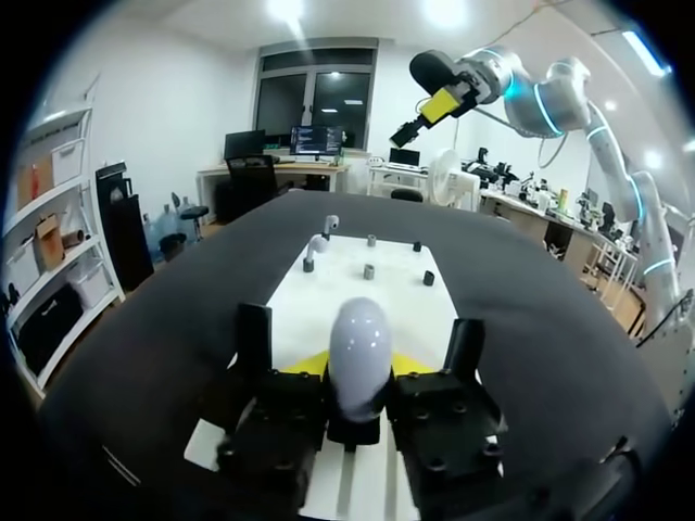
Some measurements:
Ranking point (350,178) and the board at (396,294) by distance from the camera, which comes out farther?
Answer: The more distant is point (350,178).
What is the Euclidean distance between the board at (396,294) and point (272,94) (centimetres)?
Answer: ~344.7 centimetres
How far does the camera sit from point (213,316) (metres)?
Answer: Close to 0.159 metres.
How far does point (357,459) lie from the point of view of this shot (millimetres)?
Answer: Around 76 millimetres.
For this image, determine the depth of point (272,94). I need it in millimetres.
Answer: 2352 millimetres or so.
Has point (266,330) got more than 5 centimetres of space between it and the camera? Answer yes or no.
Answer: Yes
